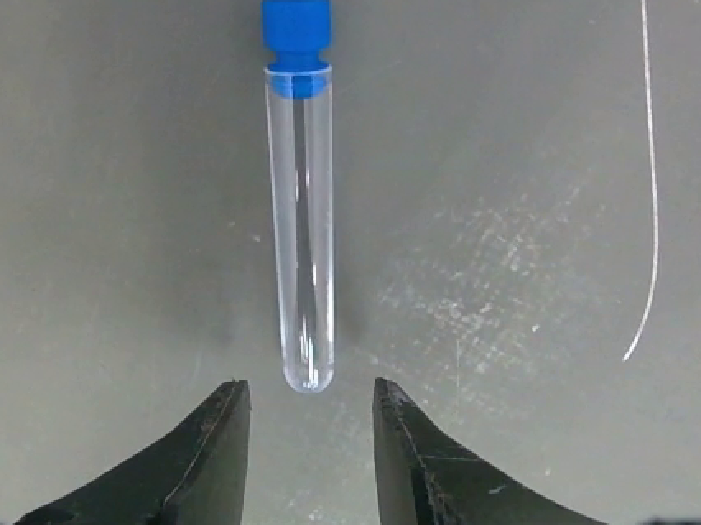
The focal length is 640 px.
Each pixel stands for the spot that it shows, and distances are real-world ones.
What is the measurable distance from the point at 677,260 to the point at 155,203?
122mm

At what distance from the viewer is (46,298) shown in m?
0.148

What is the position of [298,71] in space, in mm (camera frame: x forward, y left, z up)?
(123, 10, 36)

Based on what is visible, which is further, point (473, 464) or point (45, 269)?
point (45, 269)

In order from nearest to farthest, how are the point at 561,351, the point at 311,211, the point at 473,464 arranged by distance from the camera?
the point at 473,464 < the point at 311,211 < the point at 561,351

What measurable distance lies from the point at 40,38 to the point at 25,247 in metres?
0.046

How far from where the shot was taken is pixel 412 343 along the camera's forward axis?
0.162 meters

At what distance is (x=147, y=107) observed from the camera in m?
0.133

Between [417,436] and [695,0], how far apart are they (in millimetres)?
101

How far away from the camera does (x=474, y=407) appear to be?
6.77 inches

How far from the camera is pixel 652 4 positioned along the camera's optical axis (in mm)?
133

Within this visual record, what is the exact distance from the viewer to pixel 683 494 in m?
0.192

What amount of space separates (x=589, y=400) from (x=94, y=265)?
0.132 meters

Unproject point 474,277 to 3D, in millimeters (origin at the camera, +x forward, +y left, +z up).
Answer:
(155, -29, -4)

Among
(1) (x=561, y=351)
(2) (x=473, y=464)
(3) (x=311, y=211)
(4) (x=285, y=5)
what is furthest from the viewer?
(1) (x=561, y=351)

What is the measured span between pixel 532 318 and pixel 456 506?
0.302 ft

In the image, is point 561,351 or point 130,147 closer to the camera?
point 130,147

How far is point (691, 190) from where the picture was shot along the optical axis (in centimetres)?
15.0

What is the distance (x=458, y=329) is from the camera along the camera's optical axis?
0.161 metres

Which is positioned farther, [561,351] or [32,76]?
[561,351]

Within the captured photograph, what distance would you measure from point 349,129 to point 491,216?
38 mm

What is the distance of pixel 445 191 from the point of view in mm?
145

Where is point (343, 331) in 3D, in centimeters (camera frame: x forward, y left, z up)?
(15.9, 0.2, -1.7)
